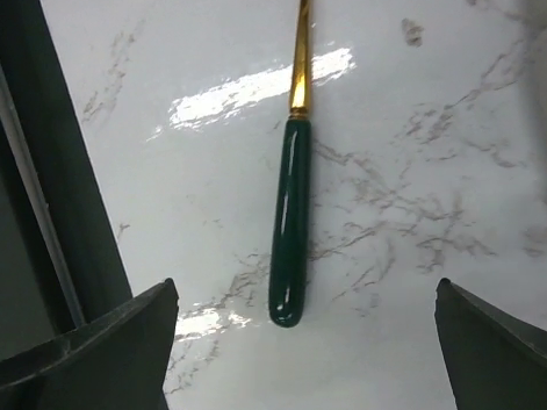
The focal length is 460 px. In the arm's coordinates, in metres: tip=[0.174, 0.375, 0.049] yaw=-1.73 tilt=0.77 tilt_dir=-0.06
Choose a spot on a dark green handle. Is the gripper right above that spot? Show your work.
Dark green handle: at (292, 218)
Spot straight below the gripper: (314, 273)
Error right in the image: about -0.008 m
Error up in the image: about 0.023 m
Image right, in the arm's axes = (cos(yaw), sin(yaw)) = (cos(-1.73), sin(-1.73)) = (-0.159, -0.987)
Image up, in the arm's axes = (-sin(yaw), cos(yaw)) = (0.987, -0.159)
Move = error right * image right + error up * image up = -0.008 * (-0.159, -0.987) + 0.023 * (0.987, -0.159) = (0.024, 0.004) m
Target = tip + move = (0.174, 0.375) + (0.024, 0.004) = (0.198, 0.379) m
Length of the move = sqrt(0.024^2 + 0.004^2) = 0.024 m
Lined up (within 0.02 m)? 0.024 >= 0.02, so no
